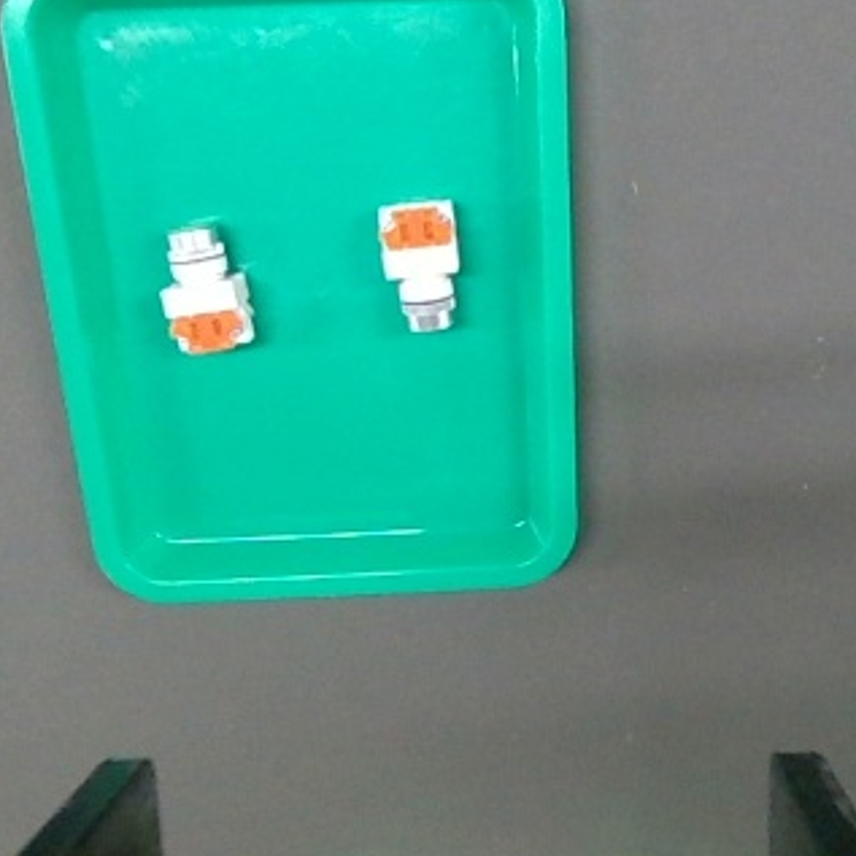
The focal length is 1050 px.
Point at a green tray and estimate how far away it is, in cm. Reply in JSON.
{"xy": [271, 93], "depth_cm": 52.4}
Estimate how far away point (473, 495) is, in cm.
59.4
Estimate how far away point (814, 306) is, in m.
0.569
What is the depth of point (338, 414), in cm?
57.8
